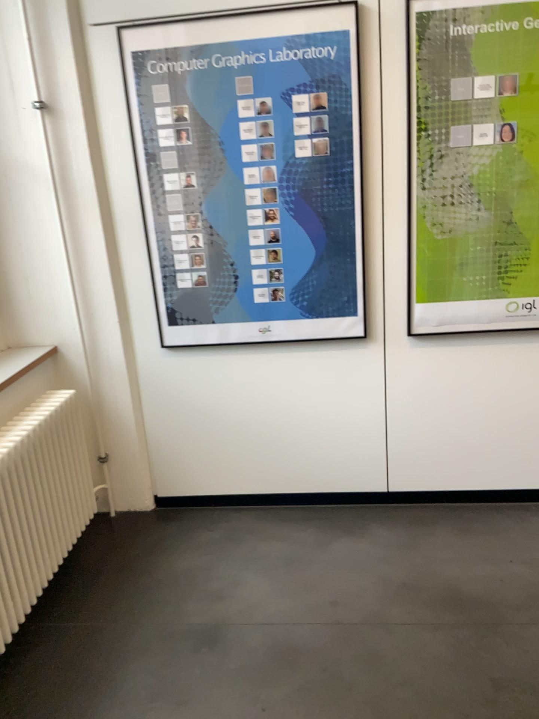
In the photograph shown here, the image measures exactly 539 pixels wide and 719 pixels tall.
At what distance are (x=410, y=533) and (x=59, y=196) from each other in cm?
208

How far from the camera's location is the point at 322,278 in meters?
2.55

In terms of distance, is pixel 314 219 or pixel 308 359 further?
pixel 308 359

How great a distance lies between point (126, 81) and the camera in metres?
2.38

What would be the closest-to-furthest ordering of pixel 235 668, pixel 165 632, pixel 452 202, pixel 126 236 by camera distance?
pixel 235 668 → pixel 165 632 → pixel 452 202 → pixel 126 236

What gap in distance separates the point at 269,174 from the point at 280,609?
1690 mm

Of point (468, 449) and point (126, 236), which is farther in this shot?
point (468, 449)

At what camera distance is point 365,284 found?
8.34 feet

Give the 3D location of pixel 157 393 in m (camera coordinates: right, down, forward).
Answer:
(-0.52, 0.19, 2.80)

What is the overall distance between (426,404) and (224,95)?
156cm

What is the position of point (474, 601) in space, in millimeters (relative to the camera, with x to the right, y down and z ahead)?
(760, 919, 2219)

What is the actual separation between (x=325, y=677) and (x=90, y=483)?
135 cm

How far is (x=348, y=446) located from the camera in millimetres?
2793

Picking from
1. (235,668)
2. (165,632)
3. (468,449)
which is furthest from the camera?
(468,449)

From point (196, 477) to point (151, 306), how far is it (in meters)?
0.86

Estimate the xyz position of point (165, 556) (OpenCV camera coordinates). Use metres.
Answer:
(-0.44, 0.88, 2.61)

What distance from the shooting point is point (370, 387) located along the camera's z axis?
2.69 metres

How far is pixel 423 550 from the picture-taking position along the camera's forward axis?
252 centimetres

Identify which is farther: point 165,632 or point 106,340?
point 106,340

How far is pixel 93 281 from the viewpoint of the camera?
2619 mm

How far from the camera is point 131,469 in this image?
2.90 m

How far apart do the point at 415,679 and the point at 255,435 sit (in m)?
1.23

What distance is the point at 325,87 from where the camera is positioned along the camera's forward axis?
2314 mm
